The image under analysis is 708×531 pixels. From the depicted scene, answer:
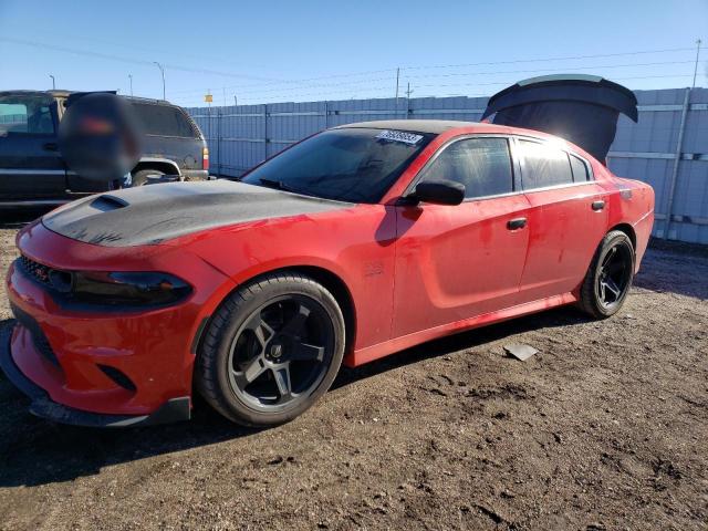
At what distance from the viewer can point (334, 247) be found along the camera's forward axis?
2.87 m

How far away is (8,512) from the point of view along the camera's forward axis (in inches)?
84.1

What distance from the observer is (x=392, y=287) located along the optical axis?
3.13m

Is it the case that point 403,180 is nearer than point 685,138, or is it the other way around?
point 403,180

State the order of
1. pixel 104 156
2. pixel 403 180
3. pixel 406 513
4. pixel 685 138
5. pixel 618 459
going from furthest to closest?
pixel 685 138
pixel 104 156
pixel 403 180
pixel 618 459
pixel 406 513

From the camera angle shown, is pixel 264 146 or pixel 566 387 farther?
pixel 264 146

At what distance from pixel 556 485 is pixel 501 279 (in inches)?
62.0

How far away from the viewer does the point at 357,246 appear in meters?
2.96

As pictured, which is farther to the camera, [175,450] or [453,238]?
[453,238]

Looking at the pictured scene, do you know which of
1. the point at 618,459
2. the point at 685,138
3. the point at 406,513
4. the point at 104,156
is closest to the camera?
the point at 406,513

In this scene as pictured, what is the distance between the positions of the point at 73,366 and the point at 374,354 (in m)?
1.55

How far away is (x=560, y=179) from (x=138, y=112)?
21.1 ft

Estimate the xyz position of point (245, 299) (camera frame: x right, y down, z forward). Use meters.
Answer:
(-0.50, 0.16, 2.55)

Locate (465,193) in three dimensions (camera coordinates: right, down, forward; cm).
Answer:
(70, -45, 346)

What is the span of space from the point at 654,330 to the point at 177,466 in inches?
159

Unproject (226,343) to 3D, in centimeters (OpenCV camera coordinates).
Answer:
(-58, 36, 252)

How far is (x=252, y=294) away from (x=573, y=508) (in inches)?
66.2

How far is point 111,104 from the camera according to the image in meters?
5.27

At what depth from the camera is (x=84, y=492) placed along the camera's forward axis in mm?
2279

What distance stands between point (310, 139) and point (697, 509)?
3265 millimetres

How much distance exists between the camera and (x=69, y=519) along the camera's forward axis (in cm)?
212

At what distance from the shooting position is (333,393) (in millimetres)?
3252

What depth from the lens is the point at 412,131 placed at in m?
3.73
